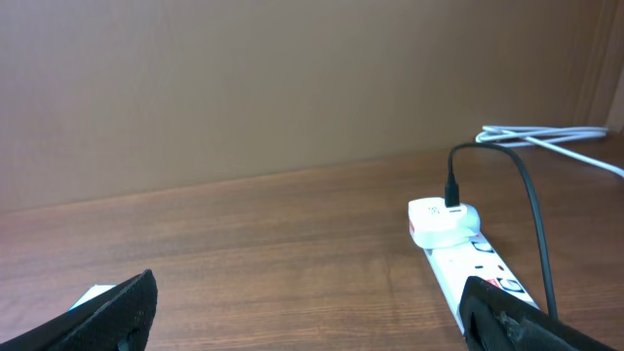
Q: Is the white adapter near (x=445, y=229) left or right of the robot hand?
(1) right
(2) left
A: 1
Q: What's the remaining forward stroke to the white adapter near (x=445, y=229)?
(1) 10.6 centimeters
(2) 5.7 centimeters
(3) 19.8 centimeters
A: 3
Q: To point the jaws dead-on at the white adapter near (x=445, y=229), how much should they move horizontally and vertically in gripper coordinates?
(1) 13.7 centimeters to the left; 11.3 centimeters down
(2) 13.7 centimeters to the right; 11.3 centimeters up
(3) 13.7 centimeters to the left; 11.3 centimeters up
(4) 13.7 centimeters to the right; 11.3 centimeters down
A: 4
